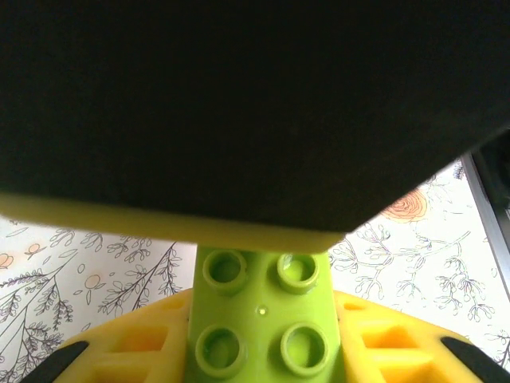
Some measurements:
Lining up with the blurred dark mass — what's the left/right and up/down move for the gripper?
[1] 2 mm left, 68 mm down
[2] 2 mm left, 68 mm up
[2]
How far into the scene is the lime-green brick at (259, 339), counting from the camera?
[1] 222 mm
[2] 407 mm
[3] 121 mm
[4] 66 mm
[4]
